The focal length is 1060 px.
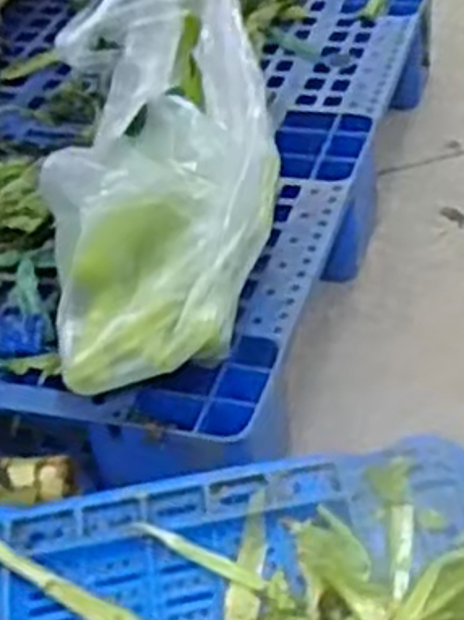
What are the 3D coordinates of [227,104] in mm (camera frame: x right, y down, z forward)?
(-4, -207, 1094)

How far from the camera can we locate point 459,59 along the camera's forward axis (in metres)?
1.748

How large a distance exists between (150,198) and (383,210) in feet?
1.845

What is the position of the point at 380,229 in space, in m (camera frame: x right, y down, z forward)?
(0.194, -0.104, 1.396)

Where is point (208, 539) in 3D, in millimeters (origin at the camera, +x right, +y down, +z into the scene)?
(-14, 132, 604)

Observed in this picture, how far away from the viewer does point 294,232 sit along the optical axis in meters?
1.168

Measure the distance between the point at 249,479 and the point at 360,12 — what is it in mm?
1118

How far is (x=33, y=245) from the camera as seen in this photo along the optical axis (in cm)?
120.0

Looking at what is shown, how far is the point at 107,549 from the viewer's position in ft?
1.973

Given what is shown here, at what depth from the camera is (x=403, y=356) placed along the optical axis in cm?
121.4

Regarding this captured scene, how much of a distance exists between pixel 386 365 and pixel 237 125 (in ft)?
1.064

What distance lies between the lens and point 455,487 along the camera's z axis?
60.4 centimetres

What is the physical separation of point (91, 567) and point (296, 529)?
0.118m

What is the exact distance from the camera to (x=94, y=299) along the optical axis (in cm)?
99.3

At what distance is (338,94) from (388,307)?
310 millimetres

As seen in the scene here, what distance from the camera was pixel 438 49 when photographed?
5.838 ft

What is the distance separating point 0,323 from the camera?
108.8 cm

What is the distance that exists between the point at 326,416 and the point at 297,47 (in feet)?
1.963
